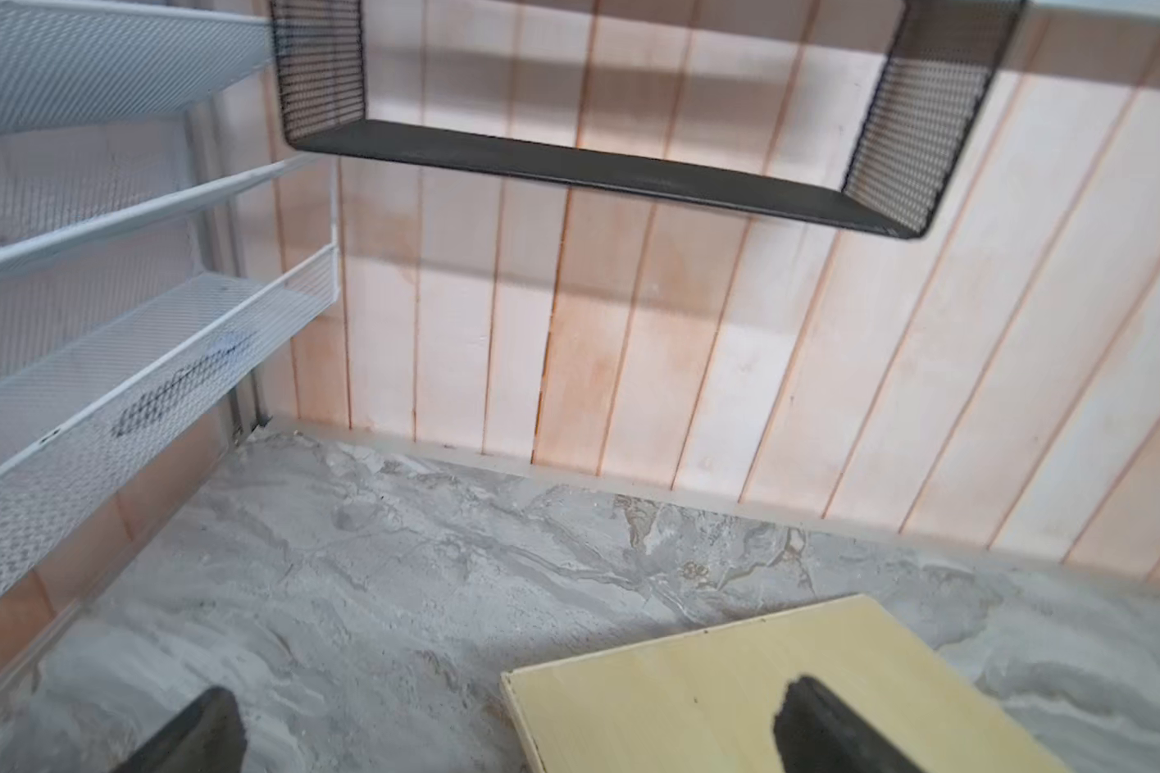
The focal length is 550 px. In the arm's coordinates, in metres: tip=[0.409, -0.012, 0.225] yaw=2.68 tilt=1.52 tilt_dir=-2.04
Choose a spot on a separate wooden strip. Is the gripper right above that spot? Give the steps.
Separate wooden strip: at (643, 724)
Where the gripper would land: below the picture
Gap right in the picture ≈ 0.083 m
Gap up in the picture ≈ 0.109 m
Picture right, in the arm's axes = (cos(yaw), sin(yaw)) = (cos(2.68), sin(2.68)) = (-0.895, 0.445)
Picture up, in the arm's axes = (-sin(yaw), cos(yaw)) = (-0.445, -0.895)
Move = gap right × picture right + gap up × picture up = 0.083 × (-0.895, 0.445) + 0.109 × (-0.445, -0.895) = (-0.123, -0.061) m
Target = tip + move = (0.409, -0.012) + (-0.123, -0.061) = (0.286, -0.073) m
Length of the move = √((-0.123)² + (-0.061)²) = 0.137 m
Lined up (within 0.02 m)? 0.137 ≥ 0.02, so no
